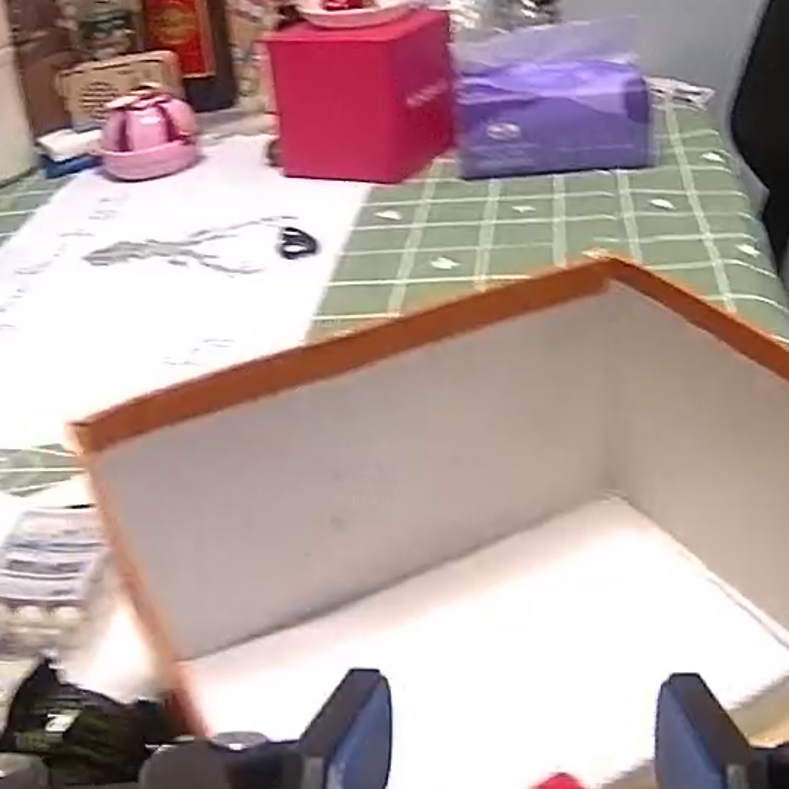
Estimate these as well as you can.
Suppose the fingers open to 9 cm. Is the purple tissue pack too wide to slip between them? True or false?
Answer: true
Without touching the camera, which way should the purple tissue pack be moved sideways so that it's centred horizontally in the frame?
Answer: left
